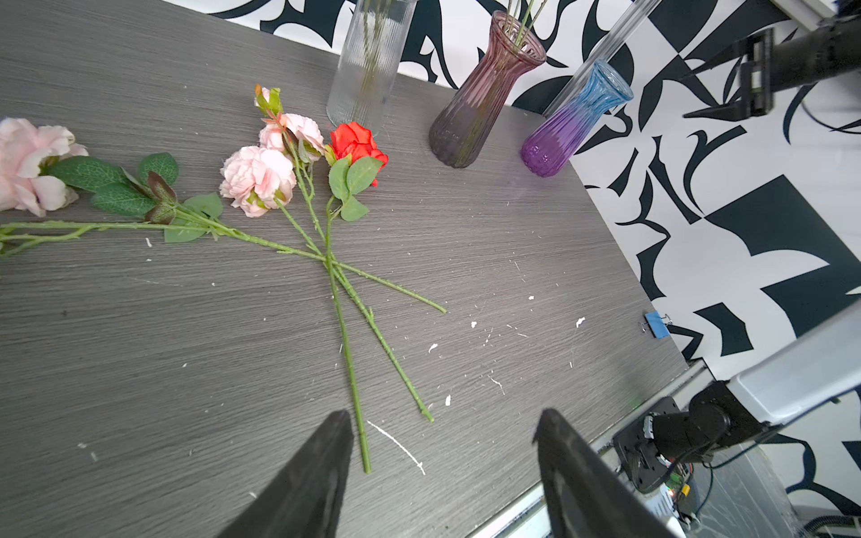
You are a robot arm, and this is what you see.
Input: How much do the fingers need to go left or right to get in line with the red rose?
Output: 4.4 inches to the left
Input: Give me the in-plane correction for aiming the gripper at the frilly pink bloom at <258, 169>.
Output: 7.7 inches to the left, 0.9 inches up
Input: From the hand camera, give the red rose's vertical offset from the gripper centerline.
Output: 1.4 inches up
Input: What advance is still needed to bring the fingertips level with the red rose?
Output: 14.2 inches
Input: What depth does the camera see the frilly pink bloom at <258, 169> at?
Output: 12.8 inches
